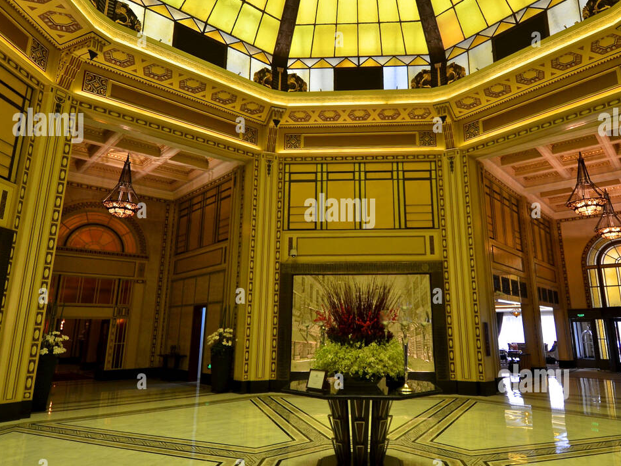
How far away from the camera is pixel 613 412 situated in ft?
19.4

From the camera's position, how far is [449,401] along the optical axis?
7229mm

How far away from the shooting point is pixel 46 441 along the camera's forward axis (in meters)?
4.62

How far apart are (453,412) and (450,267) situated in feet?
10.1

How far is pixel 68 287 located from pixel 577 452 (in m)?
11.6

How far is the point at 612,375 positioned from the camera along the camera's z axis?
1146 cm

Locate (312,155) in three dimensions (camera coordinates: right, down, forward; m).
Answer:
(0.07, -1.71, 9.42)

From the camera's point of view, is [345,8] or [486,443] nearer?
[486,443]

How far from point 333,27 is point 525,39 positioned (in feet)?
12.7

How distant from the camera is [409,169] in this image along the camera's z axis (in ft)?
30.0

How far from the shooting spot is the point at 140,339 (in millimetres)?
11894

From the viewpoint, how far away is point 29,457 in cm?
399

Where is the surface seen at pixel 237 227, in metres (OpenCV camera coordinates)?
(-1.60, -0.11, 9.56)

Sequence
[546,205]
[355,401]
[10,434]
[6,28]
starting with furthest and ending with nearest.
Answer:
[546,205] → [6,28] → [10,434] → [355,401]

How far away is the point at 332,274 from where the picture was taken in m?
8.81

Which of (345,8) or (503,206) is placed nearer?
(345,8)

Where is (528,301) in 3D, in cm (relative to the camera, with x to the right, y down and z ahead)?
(607, 190, 1126)

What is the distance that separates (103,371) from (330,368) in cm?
1010

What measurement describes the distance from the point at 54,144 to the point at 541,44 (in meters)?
8.03

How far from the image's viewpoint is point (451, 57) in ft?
28.5

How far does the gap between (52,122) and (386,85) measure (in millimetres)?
6164

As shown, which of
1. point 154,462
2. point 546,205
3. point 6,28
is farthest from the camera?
point 546,205

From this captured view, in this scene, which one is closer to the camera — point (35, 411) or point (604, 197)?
point (35, 411)
